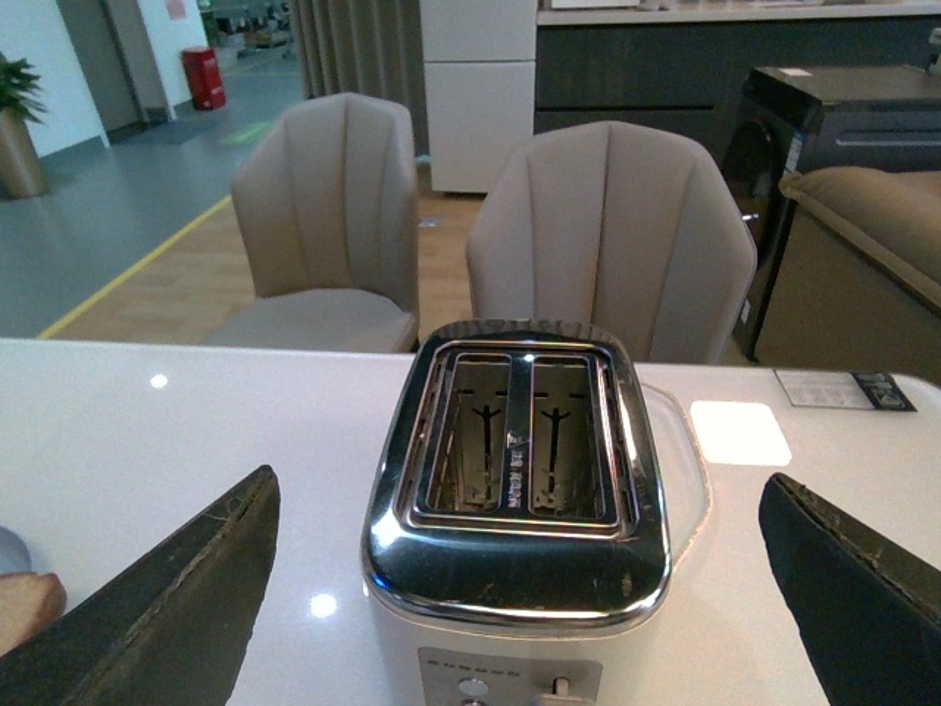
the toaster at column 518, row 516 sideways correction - right 1.5 cm
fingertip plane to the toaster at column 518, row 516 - 13.4 cm
